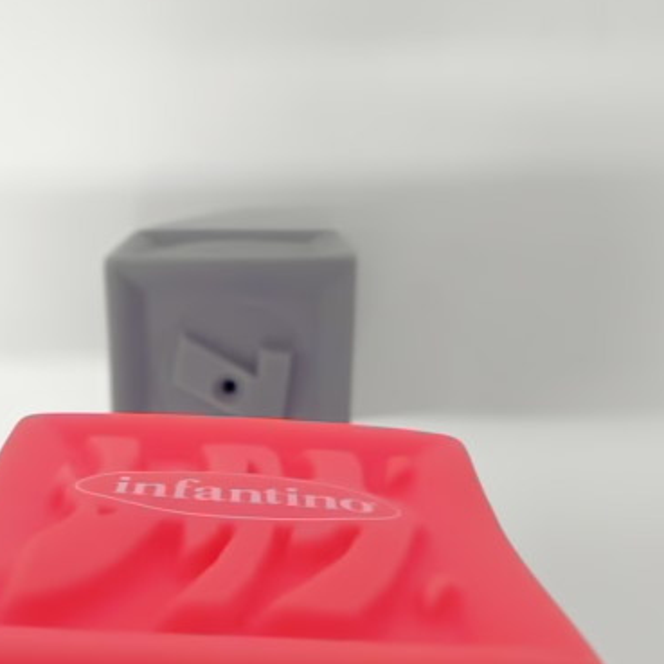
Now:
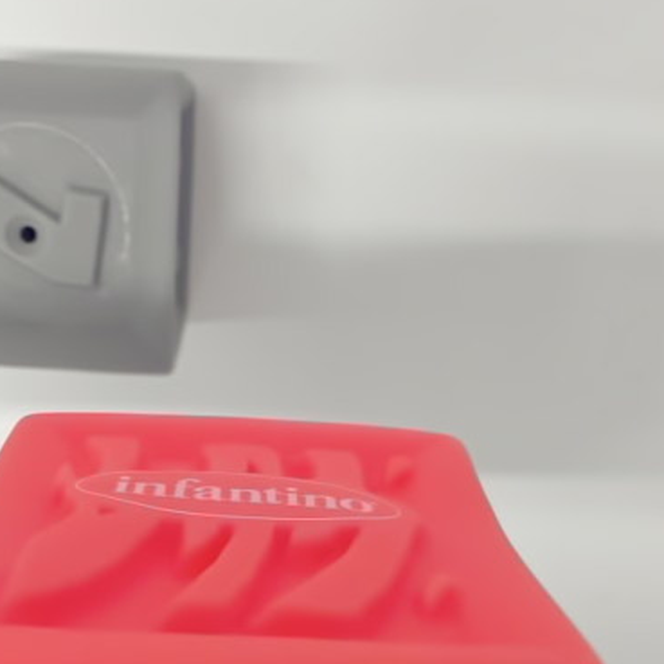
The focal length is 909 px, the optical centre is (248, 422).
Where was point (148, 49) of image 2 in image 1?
[293, 202]
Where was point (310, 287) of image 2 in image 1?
[437, 388]
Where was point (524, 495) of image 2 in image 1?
[633, 555]
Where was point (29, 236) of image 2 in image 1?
[229, 388]
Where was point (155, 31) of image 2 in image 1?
[299, 187]
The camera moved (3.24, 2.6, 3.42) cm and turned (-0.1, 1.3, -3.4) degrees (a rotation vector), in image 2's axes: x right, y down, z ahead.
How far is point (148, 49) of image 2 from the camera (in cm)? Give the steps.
Same point in image 1: (293, 202)
Lens distortion: small
Corrected for the turn = (293, 202) rotated by (0.1, -1.3, 3.4) degrees = (285, 203)
Parallax in y = 203 − 49 = 154 px
Pixels from centre = 203 − 422 = -219 px
Depth = (focal length × move down − pixels from centre × move ahead) ÷ parallax = (909 × 2.6 − (-219) × 3.42) ÷ 154 = (2363.4 − (-748.98)) ÷ 154 = 3112.38 ÷ 154 = 20.2 cm
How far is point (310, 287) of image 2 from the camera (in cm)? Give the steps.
Same point in image 1: (437, 388)
Lens distortion: small
Corrected for the turn = (437, 388) rotated by (0.1, -1.3, 3.4) degrees = (417, 397)
Parallax in y = 397 − 287 = 110 px
Pixels from centre = 397 − 422 = -25 px
Depth = (focal length × move down − pixels from centre × move ahead) ÷ parallax = (909 × 2.6 − (-25) × 3.42) ÷ 110 = (2363.4 − (-85.5)) ÷ 110 = 2448.9 ÷ 110 = 22.3 cm
